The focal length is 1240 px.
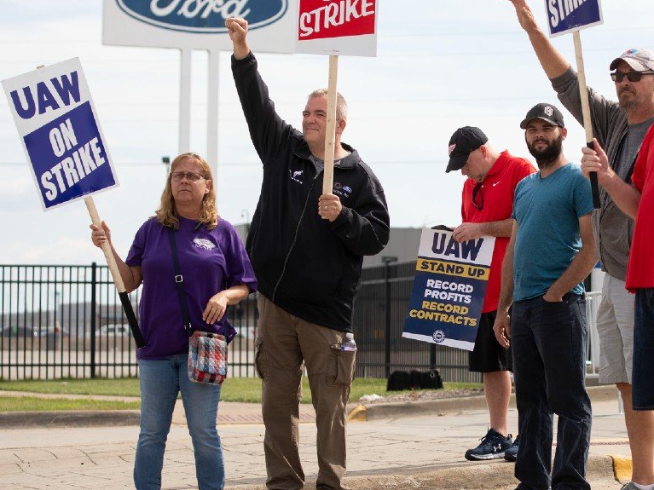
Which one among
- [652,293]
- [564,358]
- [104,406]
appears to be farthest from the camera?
[104,406]

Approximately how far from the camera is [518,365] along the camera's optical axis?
21.9ft

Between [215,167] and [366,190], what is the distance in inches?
438

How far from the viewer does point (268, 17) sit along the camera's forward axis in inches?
755

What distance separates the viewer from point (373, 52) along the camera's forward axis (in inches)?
267

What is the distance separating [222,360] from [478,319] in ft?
8.61

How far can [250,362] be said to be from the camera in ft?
75.7

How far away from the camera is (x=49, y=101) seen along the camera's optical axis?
22.9 feet

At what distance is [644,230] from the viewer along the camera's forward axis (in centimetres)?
546

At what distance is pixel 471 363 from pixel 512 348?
143 cm

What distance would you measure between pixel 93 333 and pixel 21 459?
11275 millimetres

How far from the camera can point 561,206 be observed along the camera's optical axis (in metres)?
6.50

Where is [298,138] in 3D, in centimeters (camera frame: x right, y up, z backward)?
(-16, 58, -681)

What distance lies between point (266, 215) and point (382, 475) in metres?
1.78

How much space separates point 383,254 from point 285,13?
34189 millimetres

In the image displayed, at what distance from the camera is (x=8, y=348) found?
1978 cm

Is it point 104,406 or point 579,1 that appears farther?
point 104,406

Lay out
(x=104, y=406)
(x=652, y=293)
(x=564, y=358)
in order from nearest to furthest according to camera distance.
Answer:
(x=652, y=293) < (x=564, y=358) < (x=104, y=406)

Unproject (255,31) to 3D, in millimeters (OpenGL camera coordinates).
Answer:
(-1095, 3264, -19054)

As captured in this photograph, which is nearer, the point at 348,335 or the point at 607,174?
the point at 607,174

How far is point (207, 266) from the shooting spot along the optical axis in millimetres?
6346

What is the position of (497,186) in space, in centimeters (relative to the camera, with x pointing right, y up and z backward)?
(110, 38, -794)
